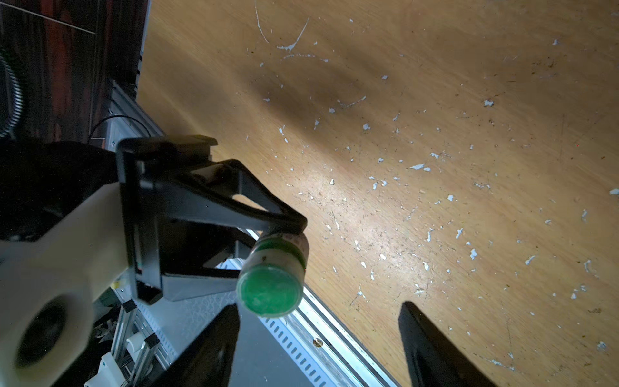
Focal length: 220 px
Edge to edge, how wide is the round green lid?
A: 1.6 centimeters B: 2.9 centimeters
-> B
